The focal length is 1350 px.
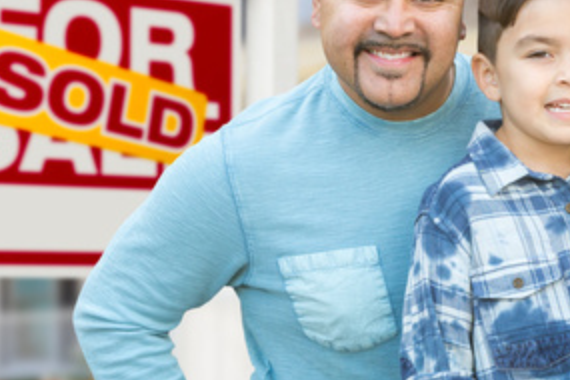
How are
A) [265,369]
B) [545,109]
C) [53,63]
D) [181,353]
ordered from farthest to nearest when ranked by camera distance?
[181,353]
[53,63]
[265,369]
[545,109]

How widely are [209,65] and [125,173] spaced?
411 mm

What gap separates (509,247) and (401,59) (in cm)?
48

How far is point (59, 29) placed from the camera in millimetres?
3812

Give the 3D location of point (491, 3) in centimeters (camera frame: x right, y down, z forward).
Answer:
(39, -35, 256)

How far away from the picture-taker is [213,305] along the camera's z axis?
825 cm

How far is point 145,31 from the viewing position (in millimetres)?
3928

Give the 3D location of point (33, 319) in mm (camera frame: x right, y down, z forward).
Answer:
(-2851, 1459, 15209)

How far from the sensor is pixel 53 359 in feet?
49.6

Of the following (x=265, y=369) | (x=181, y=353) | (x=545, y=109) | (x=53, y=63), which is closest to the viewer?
(x=545, y=109)

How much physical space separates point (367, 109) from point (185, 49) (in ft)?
4.32

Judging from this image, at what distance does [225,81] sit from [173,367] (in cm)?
139

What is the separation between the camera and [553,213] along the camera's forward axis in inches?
97.1

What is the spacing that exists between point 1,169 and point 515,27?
69.7 inches

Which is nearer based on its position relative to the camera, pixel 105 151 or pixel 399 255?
pixel 399 255

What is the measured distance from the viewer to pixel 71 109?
3.85m

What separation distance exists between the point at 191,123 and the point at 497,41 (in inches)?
63.4

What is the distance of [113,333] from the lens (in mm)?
2814

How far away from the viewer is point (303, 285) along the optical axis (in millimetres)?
2704

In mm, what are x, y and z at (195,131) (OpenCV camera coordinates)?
(-269, -176, 4024)

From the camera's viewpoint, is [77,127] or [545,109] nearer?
[545,109]

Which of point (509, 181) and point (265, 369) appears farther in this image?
point (265, 369)

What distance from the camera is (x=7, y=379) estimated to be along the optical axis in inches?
603
